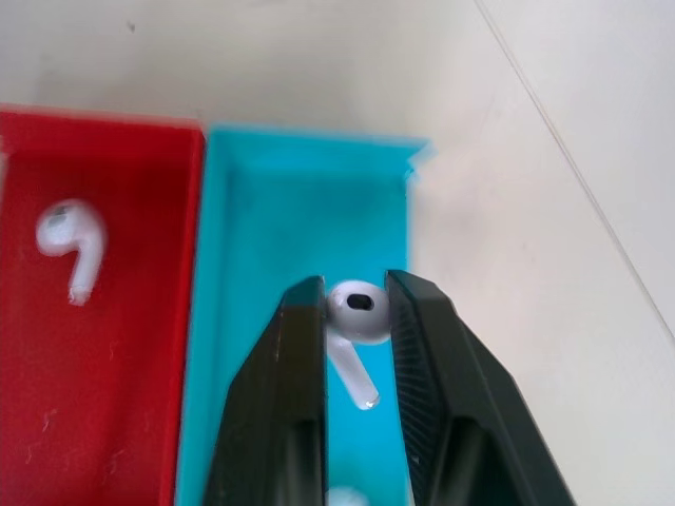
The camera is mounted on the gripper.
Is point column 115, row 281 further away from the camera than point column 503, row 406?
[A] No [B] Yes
[B] Yes
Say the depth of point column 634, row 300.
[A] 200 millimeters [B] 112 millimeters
[A] 200 millimeters
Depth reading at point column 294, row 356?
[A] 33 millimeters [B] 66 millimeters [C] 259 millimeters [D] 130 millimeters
[B] 66 millimeters
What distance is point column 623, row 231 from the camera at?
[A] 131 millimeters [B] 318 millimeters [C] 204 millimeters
[C] 204 millimeters
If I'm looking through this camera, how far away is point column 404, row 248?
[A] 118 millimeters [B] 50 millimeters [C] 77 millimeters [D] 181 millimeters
[D] 181 millimeters
